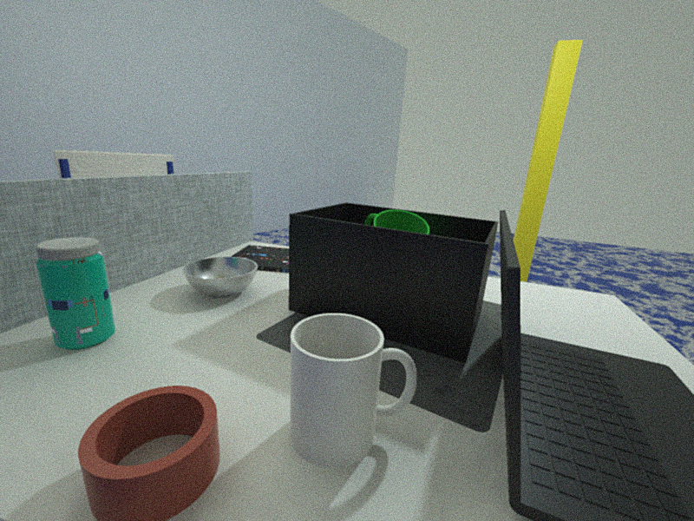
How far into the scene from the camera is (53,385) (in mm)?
375

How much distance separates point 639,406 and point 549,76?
213.5 centimetres

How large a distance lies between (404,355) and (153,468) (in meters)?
0.211

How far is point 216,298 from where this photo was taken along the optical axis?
61.9 centimetres

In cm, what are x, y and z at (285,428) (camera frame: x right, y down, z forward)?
(-6.1, 16.8, 33.6)

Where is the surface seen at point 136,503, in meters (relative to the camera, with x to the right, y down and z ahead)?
(-0.147, 0.169, 0.234)

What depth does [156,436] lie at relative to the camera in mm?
315

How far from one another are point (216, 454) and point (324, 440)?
0.303 ft

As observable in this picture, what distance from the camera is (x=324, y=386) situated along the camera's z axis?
27.2 cm

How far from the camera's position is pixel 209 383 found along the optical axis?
39.4 centimetres

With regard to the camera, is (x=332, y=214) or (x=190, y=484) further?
(x=332, y=214)

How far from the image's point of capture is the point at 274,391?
388 mm

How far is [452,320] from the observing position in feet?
1.501

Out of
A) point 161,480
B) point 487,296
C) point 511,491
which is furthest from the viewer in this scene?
point 487,296

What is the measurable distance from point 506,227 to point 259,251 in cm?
66.0

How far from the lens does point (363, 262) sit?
0.498 meters
